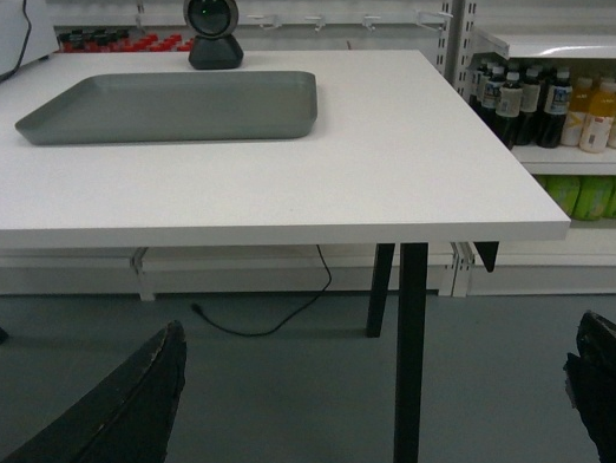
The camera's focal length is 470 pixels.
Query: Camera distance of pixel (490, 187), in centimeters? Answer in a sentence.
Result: The z-distance from the camera to pixel (490, 187) is 44.9 centimeters.
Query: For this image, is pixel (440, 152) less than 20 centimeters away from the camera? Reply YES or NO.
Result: NO.
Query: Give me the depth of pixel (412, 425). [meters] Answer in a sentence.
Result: Pixel (412, 425) is at a depth of 0.752 meters.
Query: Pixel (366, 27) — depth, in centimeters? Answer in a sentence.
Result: The camera is separated from pixel (366, 27) by 141.6 centimeters.
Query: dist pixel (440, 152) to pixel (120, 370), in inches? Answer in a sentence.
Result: As the crow flies, pixel (440, 152) to pixel (120, 370) is 19.2 inches.
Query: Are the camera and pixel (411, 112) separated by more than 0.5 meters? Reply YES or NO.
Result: YES.
